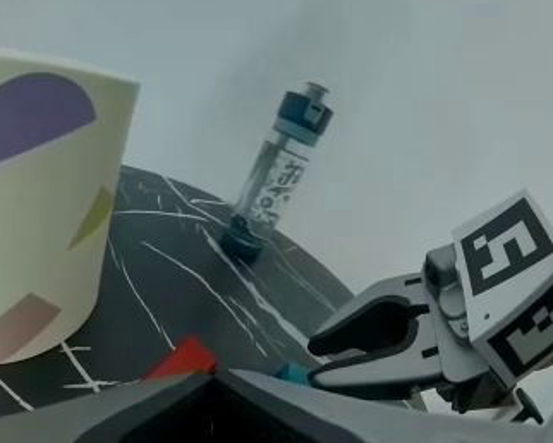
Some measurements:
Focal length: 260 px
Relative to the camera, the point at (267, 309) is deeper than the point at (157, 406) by 247 millimetres.
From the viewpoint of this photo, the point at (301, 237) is 681 millimetres away.
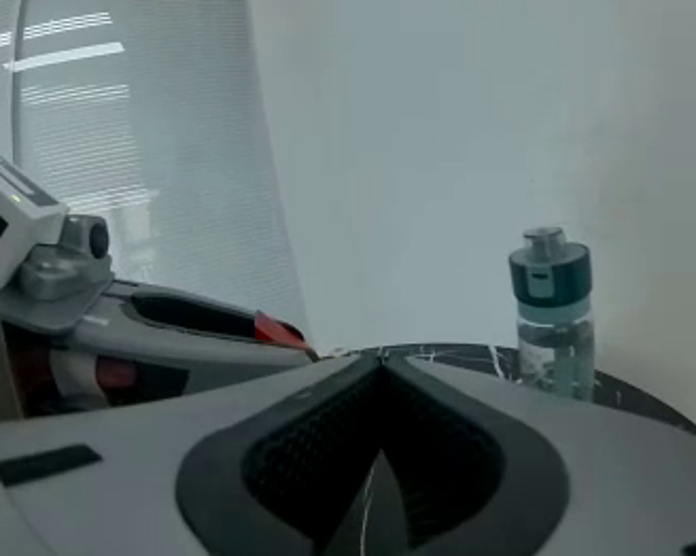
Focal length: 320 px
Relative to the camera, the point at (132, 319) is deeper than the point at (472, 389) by 35 millimetres.
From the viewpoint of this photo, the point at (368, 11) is 766 millimetres away.
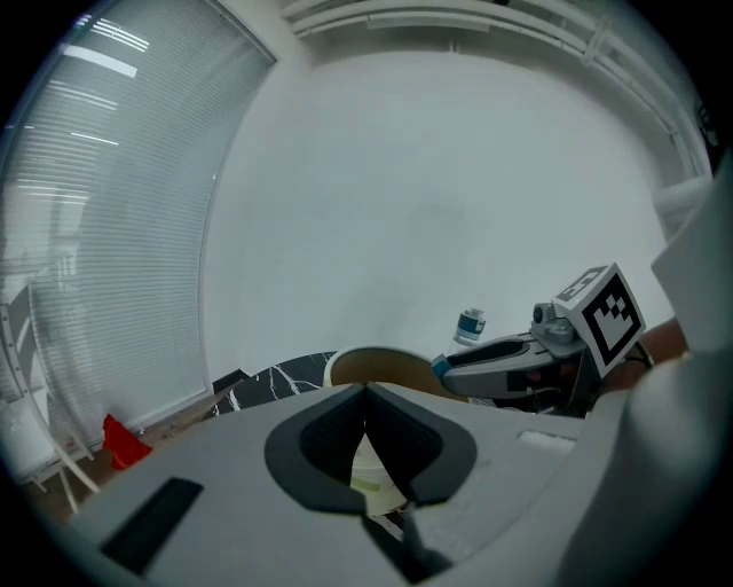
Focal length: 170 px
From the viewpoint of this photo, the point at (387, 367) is 276 millimetres away.
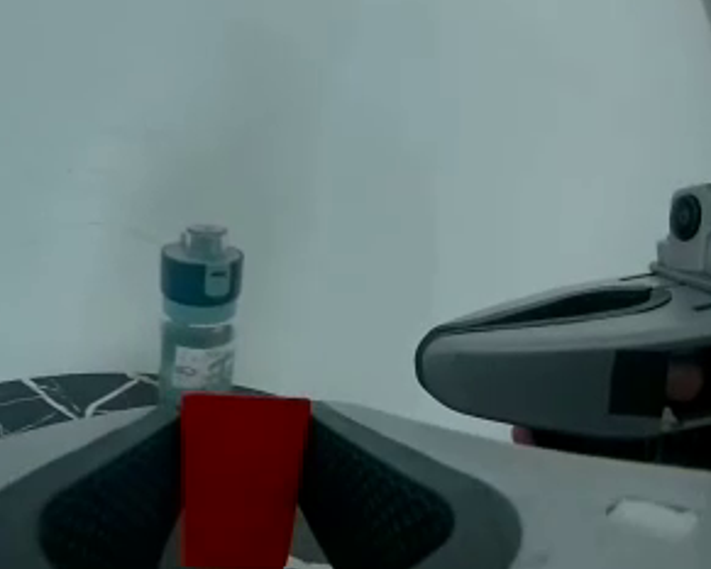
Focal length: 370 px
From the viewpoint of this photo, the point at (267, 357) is 638 millimetres away.
